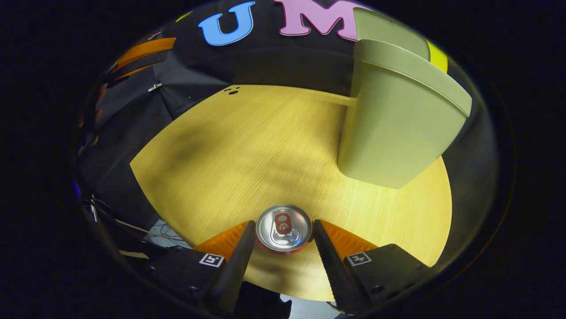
1. Along the viewing direction, how far away is the open bin at (398,119)? Report lengths in inches.
5
2. Which sits in front relative to the camera, the upright pop can at (284,228) or the desktop at (247,150)?
upright pop can
3. Going by depth from the camera, is point (311,161) the nearer one relative to point (236,112)? (Y/N)
Y
